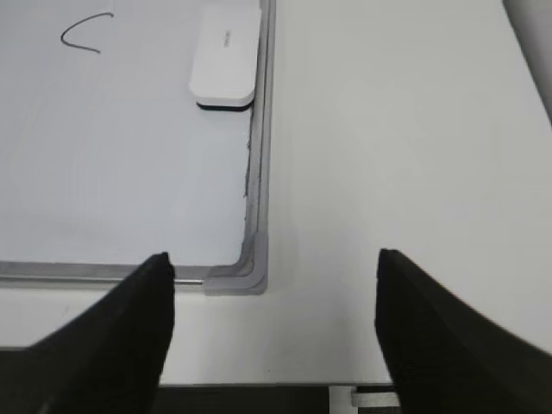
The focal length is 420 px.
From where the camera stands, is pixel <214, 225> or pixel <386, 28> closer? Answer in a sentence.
Measured from the camera, the closer of pixel <214, 225> and pixel <386, 28> is pixel <214, 225>.
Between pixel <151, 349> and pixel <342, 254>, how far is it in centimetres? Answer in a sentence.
Pixel <151, 349> lies at a distance from pixel <342, 254> of about 24.7 cm.
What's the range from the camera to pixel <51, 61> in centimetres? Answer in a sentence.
The camera sees pixel <51, 61> at a depth of 43.7 cm.
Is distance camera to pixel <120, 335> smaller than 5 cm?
Nope.
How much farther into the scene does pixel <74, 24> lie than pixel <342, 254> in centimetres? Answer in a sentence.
The range offset of pixel <74, 24> beyond pixel <342, 254> is 13.5 cm.
